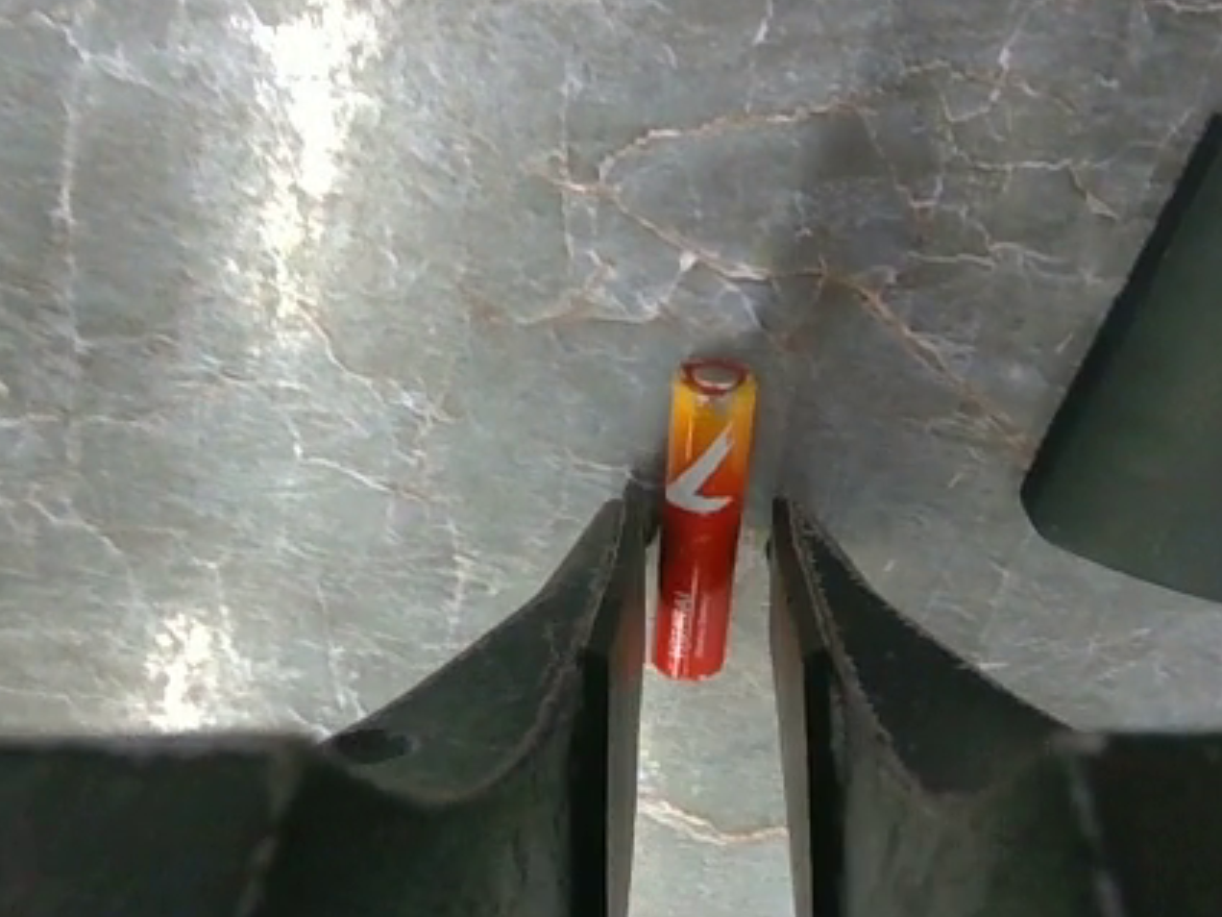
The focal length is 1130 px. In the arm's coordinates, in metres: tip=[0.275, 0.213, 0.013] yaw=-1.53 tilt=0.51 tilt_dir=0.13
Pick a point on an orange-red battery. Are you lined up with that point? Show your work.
Orange-red battery: at (716, 393)
Going straight down, the gripper lands at: (704, 526)
Error right in the image ≈ 0.002 m
Error up in the image ≈ 0.021 m
Image right, in the arm's axes = (cos(yaw), sin(yaw)) = (cos(-1.53), sin(-1.53)) = (0.041, -0.999)
Image up, in the arm's axes = (-sin(yaw), cos(yaw)) = (0.999, 0.041)
Move = error right * image right + error up * image up = 0.002 * (0.041, -0.999) + 0.021 * (0.999, 0.041) = (0.021, -0.001) m
Goal = tip + move = (0.275, 0.213) + (0.021, -0.001) = (0.296, 0.212) m
Length of the move = sqrt(0.021^2 + (-0.001)^2) = 0.021 m
Lined up (within 0.02 m)? 0.021 >= 0.02, so no
